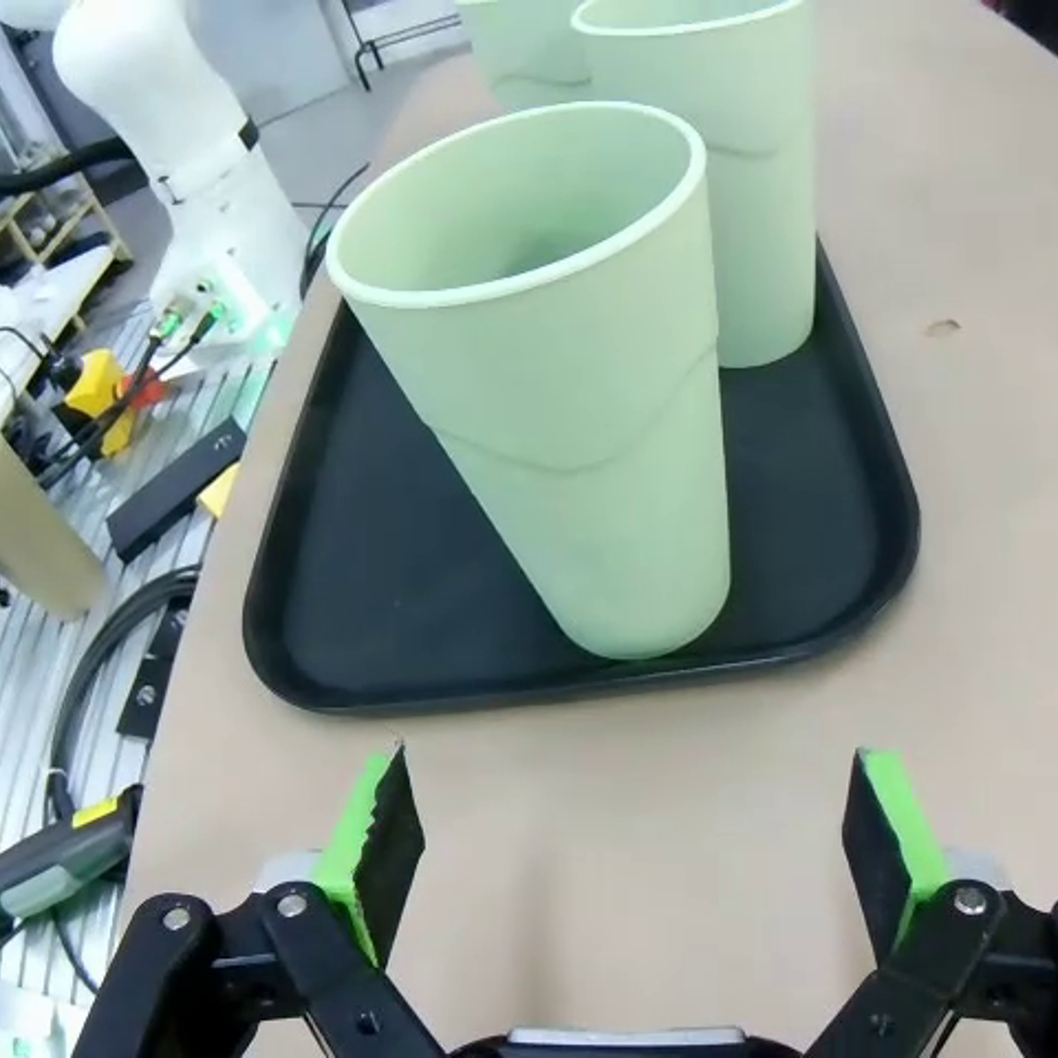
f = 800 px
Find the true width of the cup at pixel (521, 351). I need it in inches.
2.8 in
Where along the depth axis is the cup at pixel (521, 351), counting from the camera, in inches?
5.8 in
